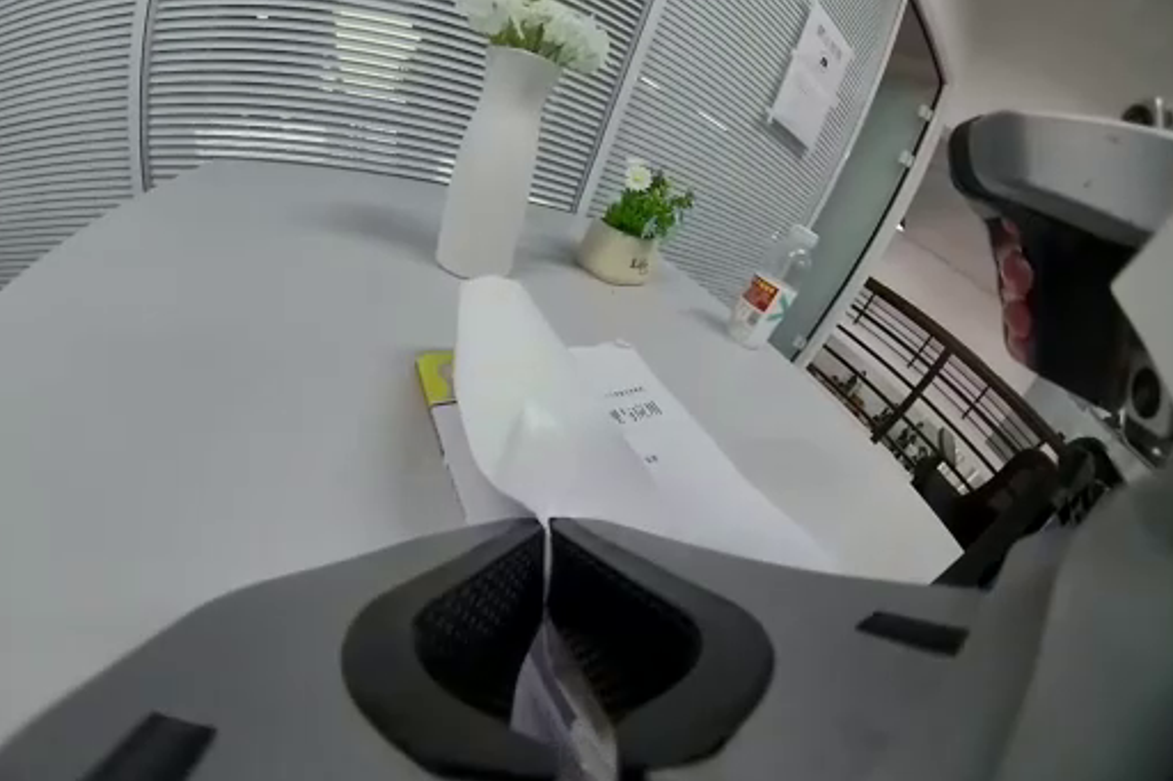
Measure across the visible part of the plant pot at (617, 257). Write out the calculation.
Physical size ≈ 12.4 cm
Edges: (579, 242), (652, 269)
Size in pixels = sqrt((652 - 579)^2 + (269 - 242)^2) = 78 px
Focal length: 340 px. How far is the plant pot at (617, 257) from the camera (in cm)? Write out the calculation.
Depth = focal length * physical size / size in pixels = 340 * 12.4 / 78 = 54.1 cm
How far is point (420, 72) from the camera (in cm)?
60.3
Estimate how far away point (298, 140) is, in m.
0.591
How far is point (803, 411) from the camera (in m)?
0.372
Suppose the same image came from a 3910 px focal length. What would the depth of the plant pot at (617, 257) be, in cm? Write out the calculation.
Depth = focal length * physical size / size in pixels = 3910 * 12.4 / 78 = 621.6 cm
